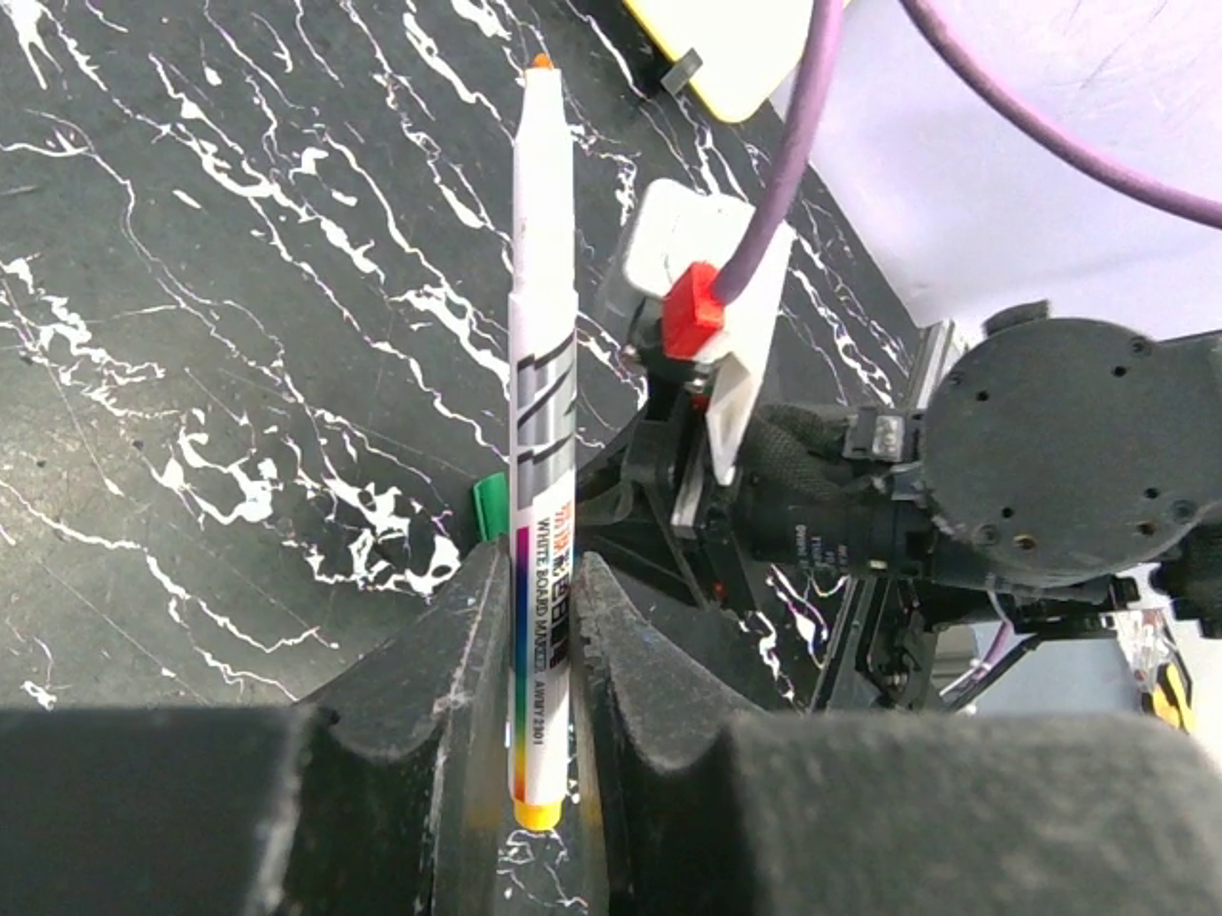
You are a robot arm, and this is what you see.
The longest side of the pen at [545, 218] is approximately 4.9 in.
